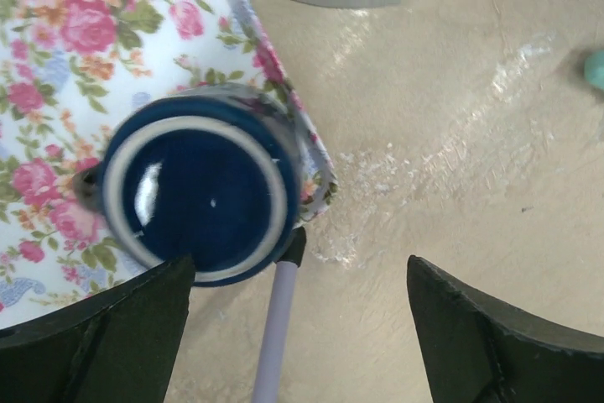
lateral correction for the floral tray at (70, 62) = left
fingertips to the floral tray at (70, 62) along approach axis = 11.2 centimetres
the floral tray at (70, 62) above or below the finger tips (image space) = above
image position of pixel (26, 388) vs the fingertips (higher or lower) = lower
